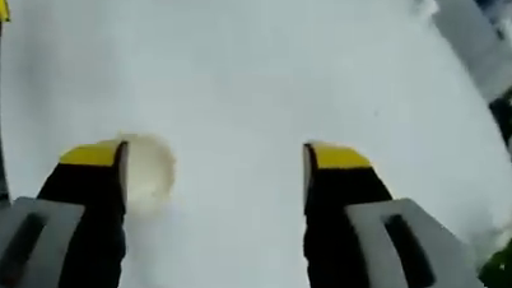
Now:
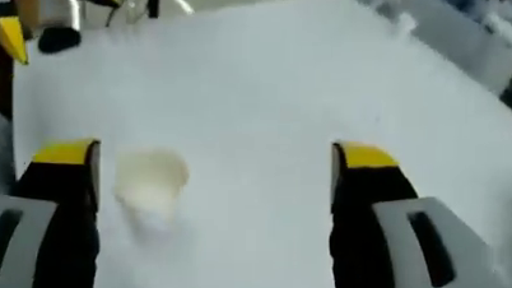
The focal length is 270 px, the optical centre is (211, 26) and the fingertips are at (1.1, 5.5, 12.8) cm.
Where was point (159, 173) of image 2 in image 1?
[147, 158]
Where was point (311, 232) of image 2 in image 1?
[292, 226]
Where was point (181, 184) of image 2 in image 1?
[170, 165]
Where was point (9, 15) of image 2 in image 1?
out of view
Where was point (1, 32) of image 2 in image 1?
out of view
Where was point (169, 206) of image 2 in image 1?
[159, 190]
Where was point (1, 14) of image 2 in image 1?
out of view
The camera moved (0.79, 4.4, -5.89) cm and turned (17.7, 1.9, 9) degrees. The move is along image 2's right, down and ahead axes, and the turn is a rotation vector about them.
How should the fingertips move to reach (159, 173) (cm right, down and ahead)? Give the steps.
In image 1: (147, 158)
Lens distortion: noticeable, but triangulation still works here
Corrected for the turn = (147, 158) rotated by (-17.7, -1.9, -9) degrees = (155, 299)
Shift in y = 299 - 173 = 126 px
Pixels from centre = 299 - 26 = 273 px
Depth = (focal length * move down - pixels from centre * move ahead) / shift = (270 * 4.4 - 273 * (-5.89)) / 126 = (1188 - (-1607.97)) / 126 = 2795.97 / 126 = 22.2 cm
Right of the camera ≈ -4.9 cm
Down from the camera ≈ 13.8 cm
From the fingertips = (right, down, depth) - fingertips = (-4.9, 13.8, 22.2) - (1.1, 5.5, 12.8) = (-6.0, 8.3, 9.4) cm
Would the fingertips close on that exact spot? no
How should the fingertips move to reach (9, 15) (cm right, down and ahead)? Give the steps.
In image 1: out of view, so can't triangulate
Depth by eye ≈ 20.4 cm
Right of the camera ≈ -19.2 cm
Down from the camera ≈ -1.0 cm
From the fingertips = (right, down, depth) - fingertips = (-19.2, -1.0, 20.4) - (1.1, 5.5, 12.8) = (-20.3, -6.5, 7.6) cm
Would the fingertips close on that exact spot? no
